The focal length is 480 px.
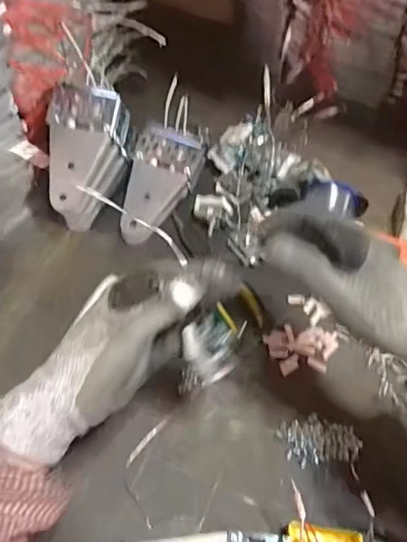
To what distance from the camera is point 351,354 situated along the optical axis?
498 millimetres

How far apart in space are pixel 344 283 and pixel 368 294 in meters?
0.016

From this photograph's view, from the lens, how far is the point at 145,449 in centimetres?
43.8

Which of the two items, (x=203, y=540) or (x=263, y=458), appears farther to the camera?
(x=263, y=458)

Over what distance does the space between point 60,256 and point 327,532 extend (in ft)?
1.283

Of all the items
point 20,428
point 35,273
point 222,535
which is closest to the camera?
point 20,428

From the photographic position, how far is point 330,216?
324mm

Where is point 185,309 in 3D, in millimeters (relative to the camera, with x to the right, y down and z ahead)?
(-12, 26, 318)

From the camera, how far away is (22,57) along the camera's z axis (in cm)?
51.2

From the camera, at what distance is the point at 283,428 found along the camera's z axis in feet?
1.492

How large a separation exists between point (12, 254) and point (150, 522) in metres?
0.327

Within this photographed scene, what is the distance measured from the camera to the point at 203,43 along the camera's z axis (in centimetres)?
76.9

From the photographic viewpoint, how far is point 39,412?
0.296 m

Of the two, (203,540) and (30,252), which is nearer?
(203,540)

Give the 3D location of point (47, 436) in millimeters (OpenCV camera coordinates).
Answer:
(-100, 106, 305)

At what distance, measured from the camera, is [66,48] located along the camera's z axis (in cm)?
54.3

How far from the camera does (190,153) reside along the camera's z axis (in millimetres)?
578

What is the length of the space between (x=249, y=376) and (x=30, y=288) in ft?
0.837

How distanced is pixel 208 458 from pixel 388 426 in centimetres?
17.2

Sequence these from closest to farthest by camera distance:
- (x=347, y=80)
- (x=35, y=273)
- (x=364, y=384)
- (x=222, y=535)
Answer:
1. (x=222, y=535)
2. (x=364, y=384)
3. (x=35, y=273)
4. (x=347, y=80)

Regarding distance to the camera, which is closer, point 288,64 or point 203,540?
point 203,540

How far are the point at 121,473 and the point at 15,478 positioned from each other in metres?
0.154

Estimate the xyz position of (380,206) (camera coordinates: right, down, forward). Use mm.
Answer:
(229, -83, 627)
